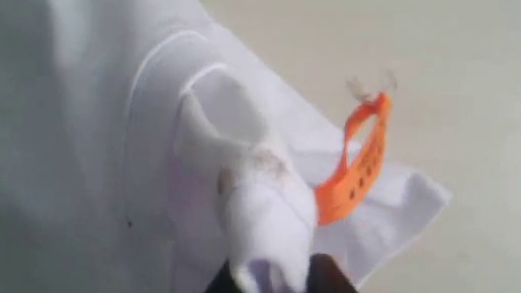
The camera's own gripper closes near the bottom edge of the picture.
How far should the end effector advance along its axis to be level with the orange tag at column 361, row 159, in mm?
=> 205 mm in the pointing direction.
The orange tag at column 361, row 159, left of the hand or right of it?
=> Right, that's it.
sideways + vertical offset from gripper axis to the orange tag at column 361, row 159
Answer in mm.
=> You'd move 58 mm right and 46 mm down.
